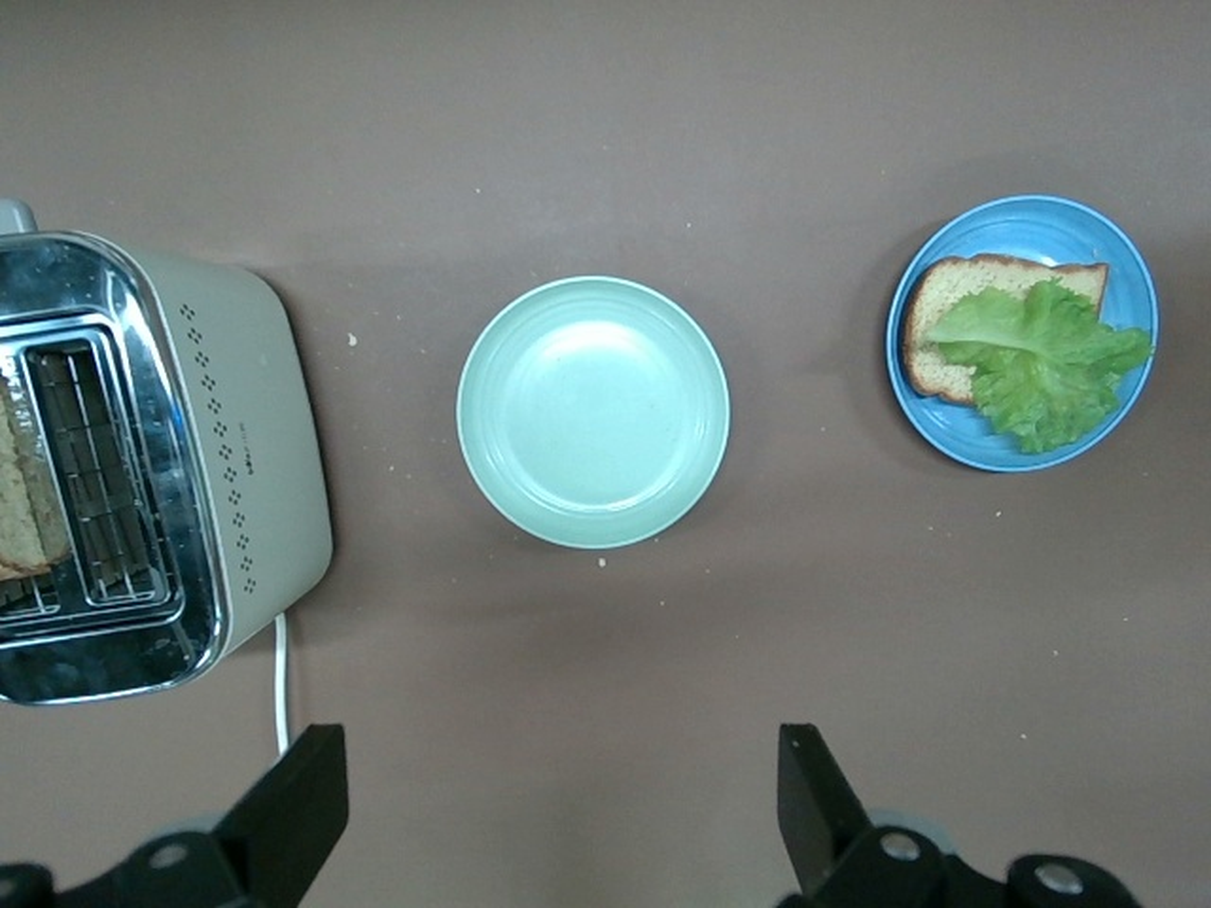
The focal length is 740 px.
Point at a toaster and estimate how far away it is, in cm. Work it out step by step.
Position in the image: (161, 473)
Edge pixels: (165, 254), (165, 687)
Apparent span = 687 - 254 = 433 px
Physical span: about 23.9 cm
Depth = focal length * physical span / apparent span = 740 * 23.9 / 433 = 40.8 cm
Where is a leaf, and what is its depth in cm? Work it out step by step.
Position in the image: (1049, 364)
Edge pixels: (988, 288), (1102, 416)
Apparent span = sqrt((1102 - 988)^2 + (416 - 288)^2) = 171 px
Physical span: about 12.5 cm
Depth = focal length * physical span / apparent span = 740 * 12.5 / 171 = 54.1 cm
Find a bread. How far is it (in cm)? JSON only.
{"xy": [952, 279], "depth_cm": 52.4}
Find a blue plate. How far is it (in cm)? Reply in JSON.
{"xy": [1041, 227], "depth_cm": 53.5}
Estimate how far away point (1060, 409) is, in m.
0.518
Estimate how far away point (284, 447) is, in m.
0.489
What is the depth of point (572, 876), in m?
0.618
